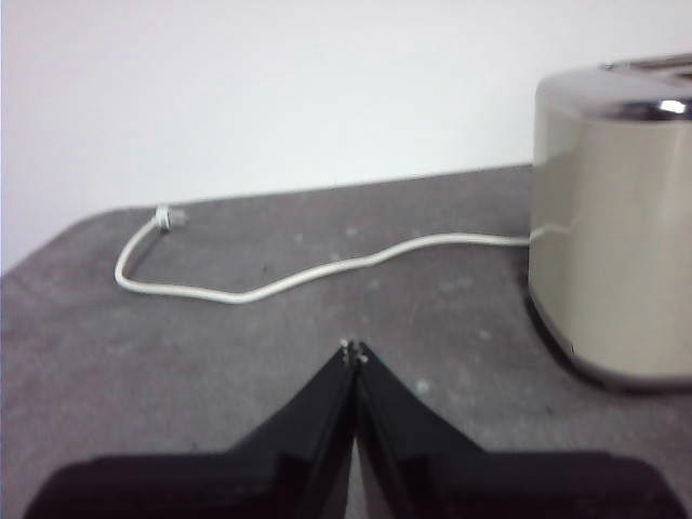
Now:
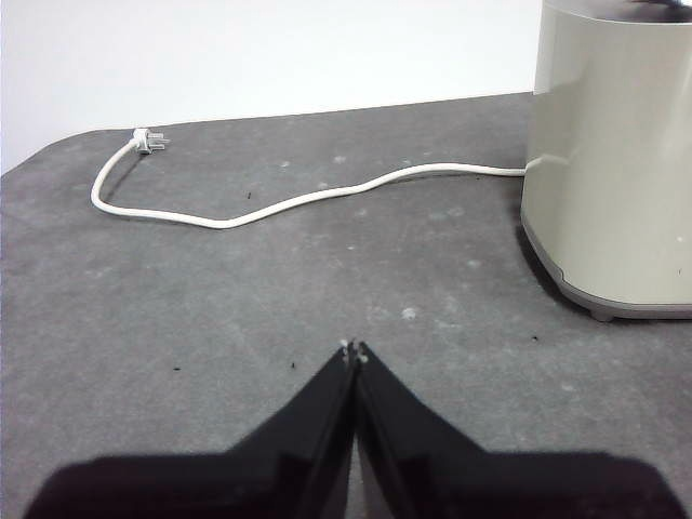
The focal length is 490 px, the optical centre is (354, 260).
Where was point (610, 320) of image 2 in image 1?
[622, 392]
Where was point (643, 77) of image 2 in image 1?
[631, 165]
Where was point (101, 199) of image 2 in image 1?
[124, 276]
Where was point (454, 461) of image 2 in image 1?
on the gripper
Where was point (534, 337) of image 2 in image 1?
[548, 411]
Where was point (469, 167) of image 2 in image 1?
[477, 237]
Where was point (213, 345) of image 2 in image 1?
[231, 422]
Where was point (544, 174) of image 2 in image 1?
[547, 244]
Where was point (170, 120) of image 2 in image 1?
[189, 197]
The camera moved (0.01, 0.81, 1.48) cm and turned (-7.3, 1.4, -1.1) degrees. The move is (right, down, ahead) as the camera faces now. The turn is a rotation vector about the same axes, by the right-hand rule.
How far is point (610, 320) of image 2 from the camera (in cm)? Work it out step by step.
Same point in image 1: (622, 392)
Lens distortion: small
Corrected for the turn = (622, 392) rotated by (7.3, -1.4, 1.1) degrees = (598, 330)
Disparity in x = 598 - 610 = -12 px
Pixels from centre = 598 - 354 = 244 px
Depth = (focal length × move right - pixels from centre × move ahead) / disparity = (490 × 0.01 - 244 × 1.48) / (-12) = (4.9 - 361.12) / (-12) = -356.22 / (-12) = 29.7 cm
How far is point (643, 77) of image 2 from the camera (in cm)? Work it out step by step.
Same point in image 1: (631, 165)
Lens distortion: small
Corrected for the turn = (631, 165) rotated by (7.3, -1.4, 1.1) degrees = (627, 105)
Disparity in y = 105 - 77 = 28 px
Pixels from centre = 105 - 260 = -155 px
Depth = (focal length × move down - pixels from centre × move ahead) / disparity = (490 × 0.81 - (-155) × 1.48) / 28 = (396.9 - (-229.4)) / 28 = 626.3 / 28 = 22.4 cm
